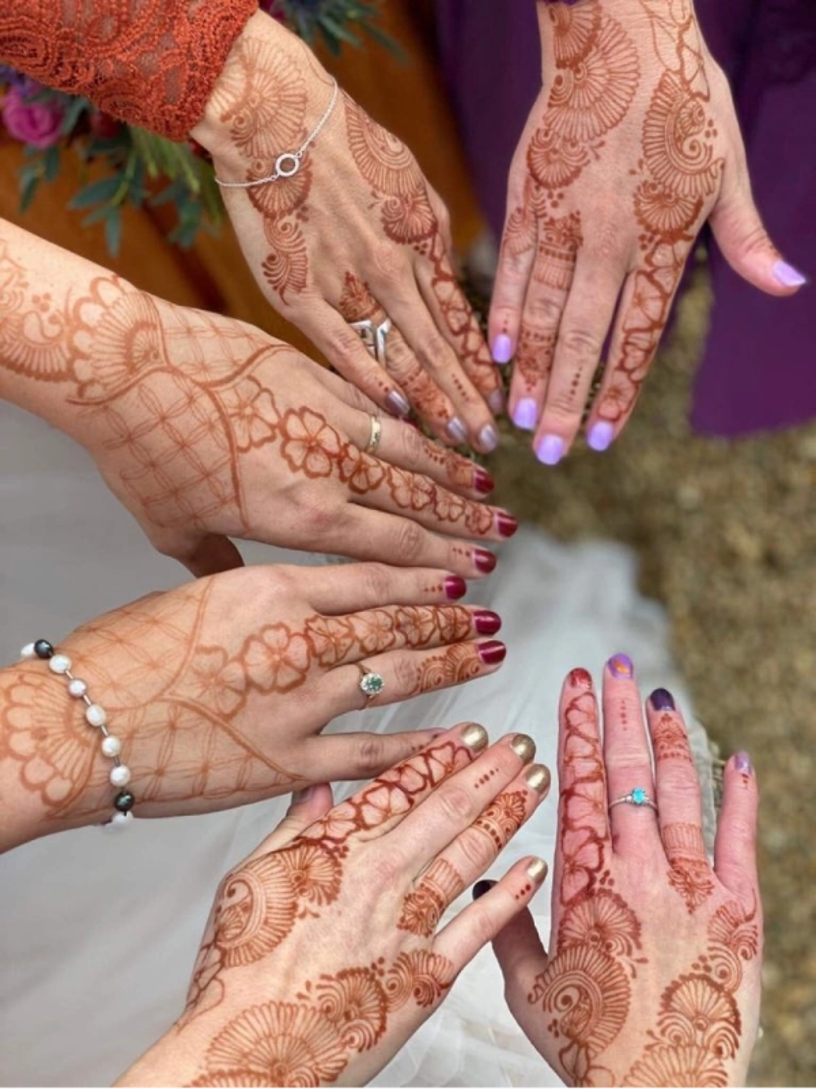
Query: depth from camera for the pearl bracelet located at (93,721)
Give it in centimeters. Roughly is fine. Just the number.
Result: 44
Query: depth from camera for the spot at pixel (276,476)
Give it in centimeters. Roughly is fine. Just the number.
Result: 48
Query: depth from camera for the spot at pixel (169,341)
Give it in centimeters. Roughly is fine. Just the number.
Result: 47
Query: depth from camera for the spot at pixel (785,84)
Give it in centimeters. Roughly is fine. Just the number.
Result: 49
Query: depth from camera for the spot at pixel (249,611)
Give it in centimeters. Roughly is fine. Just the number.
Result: 46
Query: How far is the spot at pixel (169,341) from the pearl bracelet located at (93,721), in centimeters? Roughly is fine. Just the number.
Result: 12
